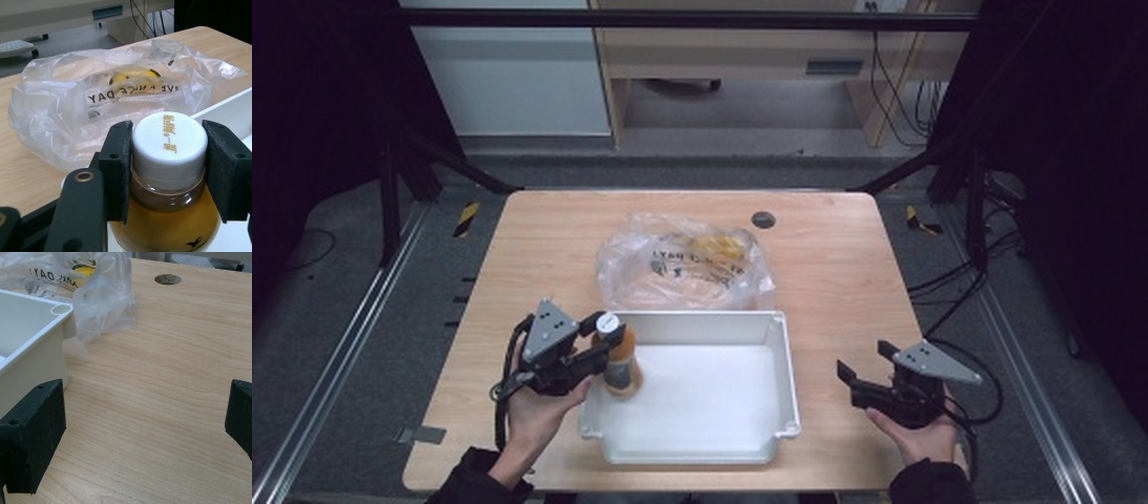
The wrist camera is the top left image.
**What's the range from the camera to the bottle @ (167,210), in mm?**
roughly 89 mm

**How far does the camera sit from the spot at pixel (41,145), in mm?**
roughly 217 mm

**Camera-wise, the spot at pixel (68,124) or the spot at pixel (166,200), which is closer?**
the spot at pixel (166,200)

